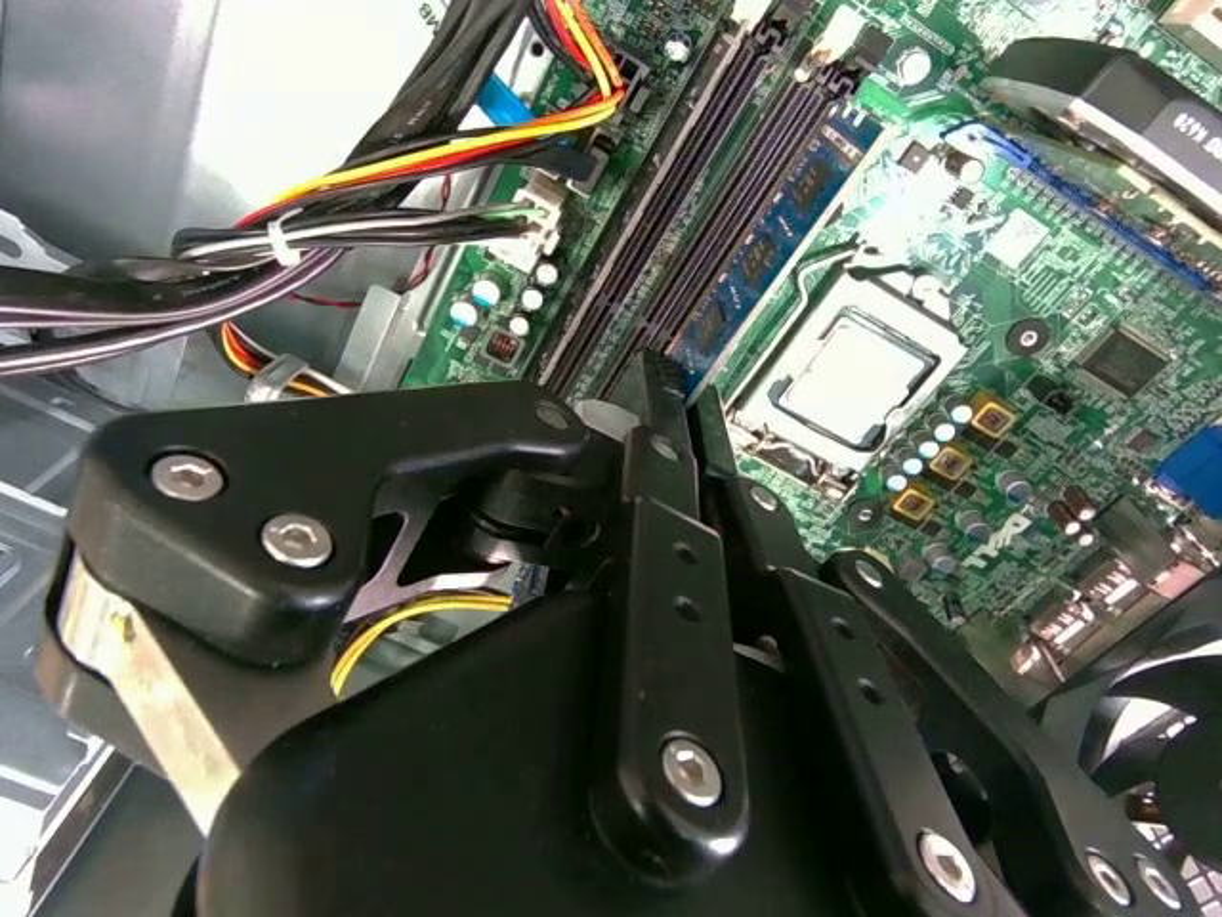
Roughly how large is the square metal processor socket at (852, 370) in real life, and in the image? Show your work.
Actual size ~ 5.5 cm
Opposite edges: (794, 446), (909, 298)
Size in the image = sqrt((909 - 794)**2 + (446 - 298)**2) = 187 px
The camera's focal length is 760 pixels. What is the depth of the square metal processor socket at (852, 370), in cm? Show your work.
Distance = focal length * actual size / size in the image = 760 * 5.5 / 187 = 22.4 cm
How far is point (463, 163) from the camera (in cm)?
15.8
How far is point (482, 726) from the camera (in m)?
0.068
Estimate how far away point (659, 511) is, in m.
0.103
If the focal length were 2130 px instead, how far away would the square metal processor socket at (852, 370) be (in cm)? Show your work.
Distance = focal length * actual size / size in the image = 2130 * 5.5 / 187 = 62.6 cm
